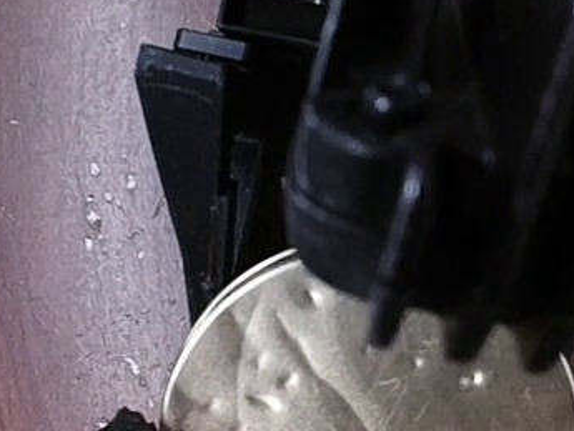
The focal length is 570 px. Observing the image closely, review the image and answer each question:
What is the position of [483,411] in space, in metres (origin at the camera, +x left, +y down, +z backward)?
(-0.036, 0.038, -0.098)

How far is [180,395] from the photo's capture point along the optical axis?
0.334 ft

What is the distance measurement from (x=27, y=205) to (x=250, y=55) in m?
0.101

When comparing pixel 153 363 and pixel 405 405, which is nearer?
pixel 405 405

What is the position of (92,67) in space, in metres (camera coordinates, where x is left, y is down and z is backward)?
(0.065, -0.046, -0.173)

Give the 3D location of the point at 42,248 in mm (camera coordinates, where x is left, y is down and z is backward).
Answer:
(81, 12, -175)

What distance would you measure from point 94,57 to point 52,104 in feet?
0.068

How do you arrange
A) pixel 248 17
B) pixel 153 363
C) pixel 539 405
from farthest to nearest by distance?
pixel 153 363, pixel 248 17, pixel 539 405

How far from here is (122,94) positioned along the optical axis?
17.2 centimetres

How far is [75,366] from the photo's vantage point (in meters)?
0.174

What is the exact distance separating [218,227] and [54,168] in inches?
3.35

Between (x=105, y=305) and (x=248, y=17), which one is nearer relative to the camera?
(x=248, y=17)

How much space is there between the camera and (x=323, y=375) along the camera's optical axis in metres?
0.101

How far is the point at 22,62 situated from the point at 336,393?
150 mm

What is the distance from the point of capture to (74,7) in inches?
6.85

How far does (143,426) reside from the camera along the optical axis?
0.103m

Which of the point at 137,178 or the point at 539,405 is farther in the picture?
the point at 137,178

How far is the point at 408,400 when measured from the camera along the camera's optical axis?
0.327 feet

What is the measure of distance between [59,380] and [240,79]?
12.5 cm

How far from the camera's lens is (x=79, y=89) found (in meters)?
0.174

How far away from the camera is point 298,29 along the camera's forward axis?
0.382ft

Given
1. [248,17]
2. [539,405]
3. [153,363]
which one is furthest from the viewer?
[153,363]

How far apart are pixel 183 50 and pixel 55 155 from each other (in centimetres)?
8.8
